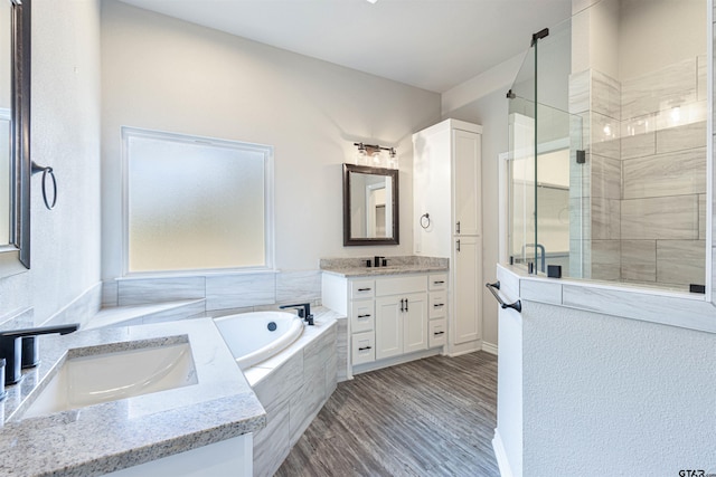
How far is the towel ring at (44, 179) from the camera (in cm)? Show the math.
Opposite edges: (31, 160), (51, 209)
Real span ≈ 19.4 cm
Span in pixels = √((51 − 31)² + (209 − 160)²) = 53 px
Focal length ≈ 330 px
Depth = focal length × real span ÷ span in pixels = 330 × 19.4 ÷ 53 = 120.8 cm
